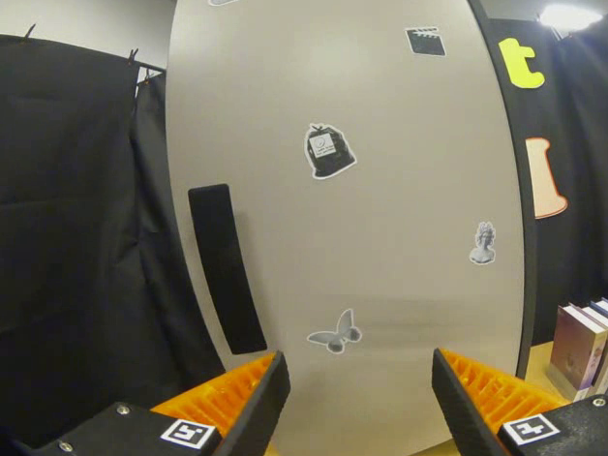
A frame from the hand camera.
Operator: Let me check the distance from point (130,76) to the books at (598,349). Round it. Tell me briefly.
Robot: Point (130,76) and the books at (598,349) sit about 169 cm from each other.
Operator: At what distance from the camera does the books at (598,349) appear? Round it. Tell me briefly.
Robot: The books at (598,349) is at a depth of 32 cm.
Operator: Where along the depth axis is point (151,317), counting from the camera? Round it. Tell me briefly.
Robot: Point (151,317) lies at roughly 98 cm from the camera.
